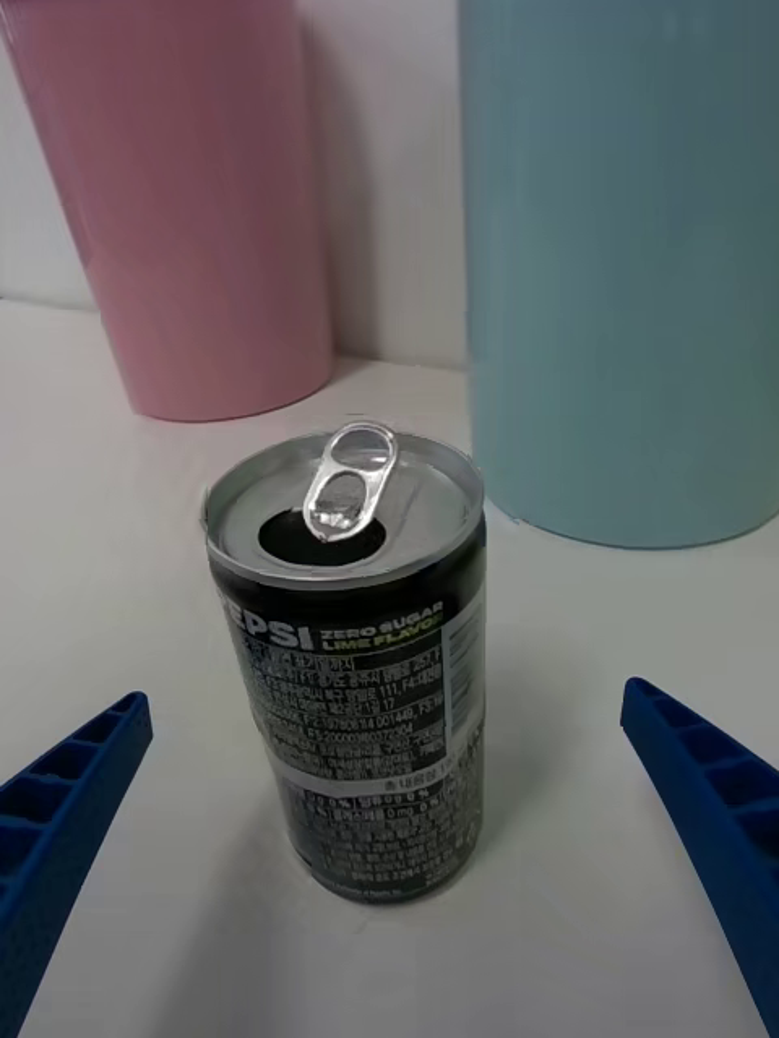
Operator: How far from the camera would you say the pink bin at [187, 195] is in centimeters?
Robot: 33.7 cm
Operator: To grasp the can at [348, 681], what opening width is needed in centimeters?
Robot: 4.8 cm
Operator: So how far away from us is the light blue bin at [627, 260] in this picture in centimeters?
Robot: 20.4 cm
